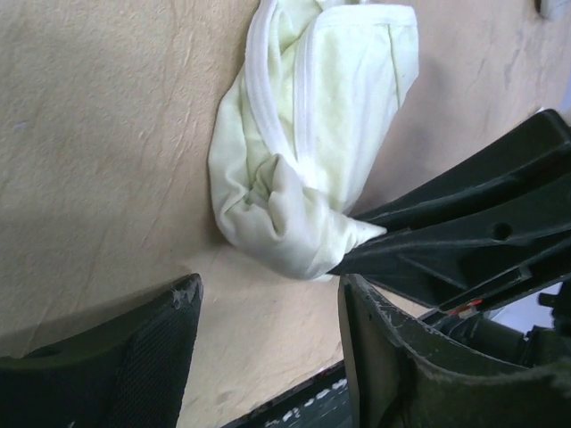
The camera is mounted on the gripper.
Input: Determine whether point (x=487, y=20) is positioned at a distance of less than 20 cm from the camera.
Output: No.
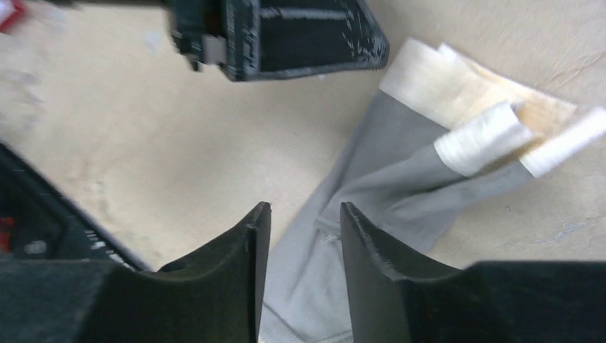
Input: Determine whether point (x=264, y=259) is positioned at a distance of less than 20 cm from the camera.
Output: Yes.
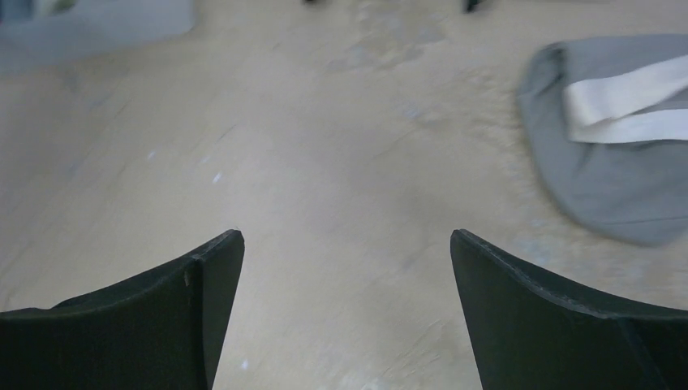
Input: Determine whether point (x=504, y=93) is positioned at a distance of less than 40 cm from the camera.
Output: Yes.
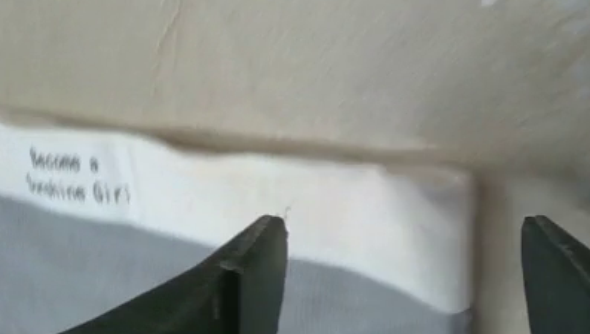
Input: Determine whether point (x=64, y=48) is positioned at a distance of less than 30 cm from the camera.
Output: Yes.
